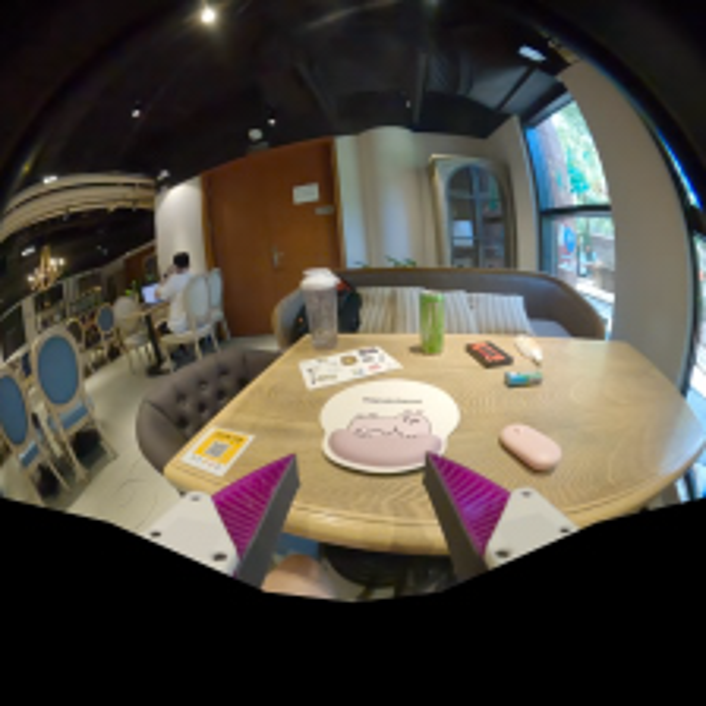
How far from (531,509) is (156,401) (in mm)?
853

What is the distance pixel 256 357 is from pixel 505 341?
0.82m

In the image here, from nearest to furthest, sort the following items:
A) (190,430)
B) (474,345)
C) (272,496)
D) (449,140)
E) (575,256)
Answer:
(272,496)
(474,345)
(190,430)
(575,256)
(449,140)

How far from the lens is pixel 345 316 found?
152.5cm

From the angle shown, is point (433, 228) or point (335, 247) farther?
point (335, 247)

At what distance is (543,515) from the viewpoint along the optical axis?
2.71 inches

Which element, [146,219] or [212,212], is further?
[146,219]

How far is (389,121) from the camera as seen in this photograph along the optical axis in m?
2.29

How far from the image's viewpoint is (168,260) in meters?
3.16

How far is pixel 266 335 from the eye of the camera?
11.494 feet

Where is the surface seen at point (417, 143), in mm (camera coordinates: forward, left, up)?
(2443, -744, 2428)

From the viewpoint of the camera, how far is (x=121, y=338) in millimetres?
2366

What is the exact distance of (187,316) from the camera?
2.25 m

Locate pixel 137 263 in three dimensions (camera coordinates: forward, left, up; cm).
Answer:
(466.3, 508.2, 209.3)

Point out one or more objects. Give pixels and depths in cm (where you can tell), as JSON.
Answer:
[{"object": "grey armchair", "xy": [196, 395], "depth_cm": 77.4}, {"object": "pink mouse", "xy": [531, 449], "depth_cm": 29.7}, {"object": "printed sheet", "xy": [348, 370], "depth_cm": 62.3}, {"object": "sofa", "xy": [474, 310], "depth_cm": 137.8}, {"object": "yellow booklet", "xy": [212, 452], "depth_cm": 38.0}, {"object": "round wooden table", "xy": [616, 427]}]

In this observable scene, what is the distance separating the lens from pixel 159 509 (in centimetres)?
91.7

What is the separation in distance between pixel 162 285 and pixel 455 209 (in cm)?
299.1

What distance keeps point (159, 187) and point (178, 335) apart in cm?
278.7
